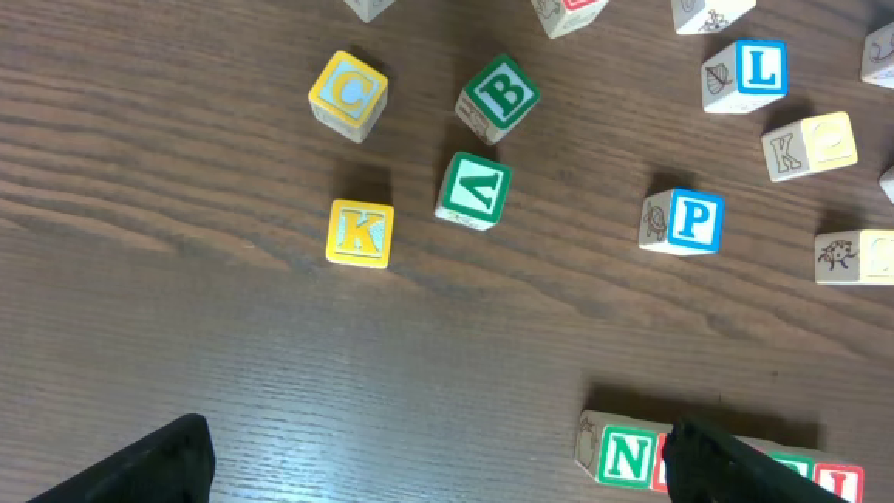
Q: In the camera image, which way should you move to go from the block at column 746, row 73 toward the wooden cube at column 501, row 95, right or left?
Options: left | right
A: left
Q: If this photo were flipped top-to-bottom, which side of the wooden cube at column 501, row 95 would the block at column 746, row 73 be on: left or right?
Options: left | right
A: right
